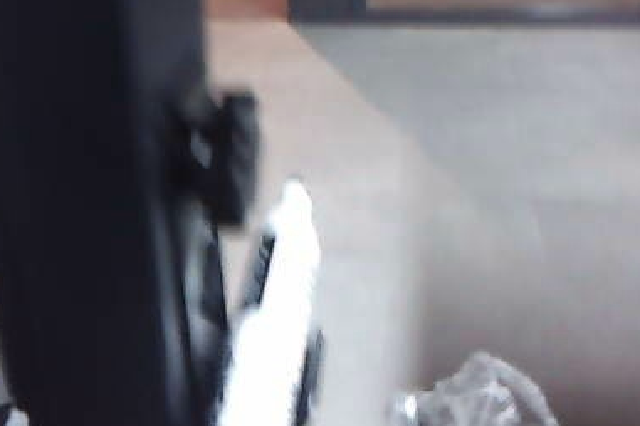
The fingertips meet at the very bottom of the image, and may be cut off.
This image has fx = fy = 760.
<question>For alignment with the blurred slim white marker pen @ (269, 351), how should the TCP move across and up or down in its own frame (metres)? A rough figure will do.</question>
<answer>0.01 metres to the right, then 0.03 metres down</answer>
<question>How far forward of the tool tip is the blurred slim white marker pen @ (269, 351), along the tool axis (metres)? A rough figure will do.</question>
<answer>about 0.03 metres</answer>
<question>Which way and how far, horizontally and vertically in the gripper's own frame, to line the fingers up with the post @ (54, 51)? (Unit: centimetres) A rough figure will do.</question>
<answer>2 centimetres to the left, then 4 centimetres up</answer>
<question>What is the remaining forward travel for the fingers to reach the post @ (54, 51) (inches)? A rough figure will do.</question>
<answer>about 1 inch</answer>
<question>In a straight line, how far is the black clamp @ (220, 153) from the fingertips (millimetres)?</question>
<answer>about 36 millimetres</answer>
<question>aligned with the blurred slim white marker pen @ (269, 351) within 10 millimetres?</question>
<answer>no</answer>
